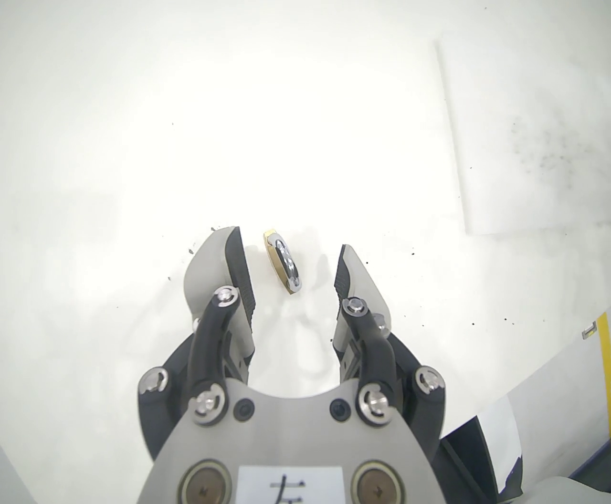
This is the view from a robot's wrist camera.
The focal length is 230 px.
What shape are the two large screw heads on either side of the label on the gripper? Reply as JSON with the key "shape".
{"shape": "round"}
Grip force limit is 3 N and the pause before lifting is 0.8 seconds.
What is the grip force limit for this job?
The grip force limit is 3 N.
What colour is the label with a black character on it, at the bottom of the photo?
White
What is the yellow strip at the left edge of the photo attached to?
The yellow strip is at the right edge of the photo, not the left, and it runs along a pale grey or white surface.
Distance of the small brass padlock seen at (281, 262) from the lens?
6.1 in
